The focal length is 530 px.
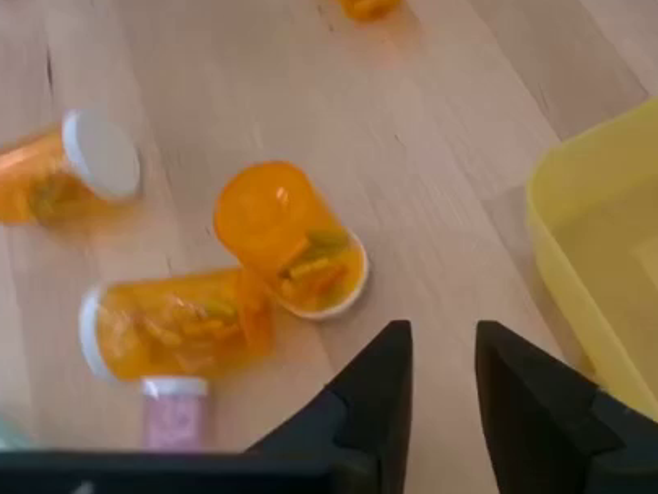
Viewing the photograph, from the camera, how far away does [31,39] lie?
1.140ft

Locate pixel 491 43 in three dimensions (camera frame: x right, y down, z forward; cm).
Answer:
(8.4, -10.5, 26.4)

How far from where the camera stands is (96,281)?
0.912ft

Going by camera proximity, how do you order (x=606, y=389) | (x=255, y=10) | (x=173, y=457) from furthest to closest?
1. (x=255, y=10)
2. (x=606, y=389)
3. (x=173, y=457)

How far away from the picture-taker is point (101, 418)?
0.25 metres

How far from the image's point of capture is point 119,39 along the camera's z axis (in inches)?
12.91

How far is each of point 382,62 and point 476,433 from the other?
18.9 cm

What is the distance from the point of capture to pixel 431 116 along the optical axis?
25.9cm

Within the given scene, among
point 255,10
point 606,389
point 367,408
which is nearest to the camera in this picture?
point 367,408

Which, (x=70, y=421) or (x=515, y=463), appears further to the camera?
(x=70, y=421)

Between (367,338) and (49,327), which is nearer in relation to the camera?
(367,338)

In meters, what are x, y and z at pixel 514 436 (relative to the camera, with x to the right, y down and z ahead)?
(0.029, 0.030, 0.079)

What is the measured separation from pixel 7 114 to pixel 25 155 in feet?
0.26

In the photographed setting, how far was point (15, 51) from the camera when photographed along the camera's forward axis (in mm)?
347

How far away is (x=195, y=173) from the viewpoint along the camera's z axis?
284 mm

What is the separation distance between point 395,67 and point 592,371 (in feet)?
0.58

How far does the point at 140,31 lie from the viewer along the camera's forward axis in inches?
12.83

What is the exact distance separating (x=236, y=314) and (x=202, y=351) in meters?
0.02

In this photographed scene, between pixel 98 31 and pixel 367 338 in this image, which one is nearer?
pixel 367 338

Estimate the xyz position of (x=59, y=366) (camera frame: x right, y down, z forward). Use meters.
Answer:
(-0.129, 0.058, 0.268)

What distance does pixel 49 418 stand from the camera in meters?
0.26

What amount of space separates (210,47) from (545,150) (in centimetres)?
19.3

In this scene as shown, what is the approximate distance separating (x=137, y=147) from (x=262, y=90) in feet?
0.24
